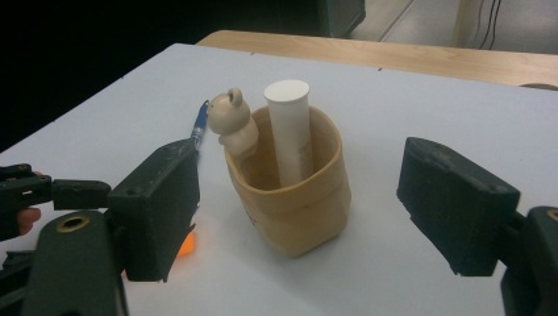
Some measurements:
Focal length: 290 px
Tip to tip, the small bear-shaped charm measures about 3.9 cm.
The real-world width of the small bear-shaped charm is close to 2.2 cm.
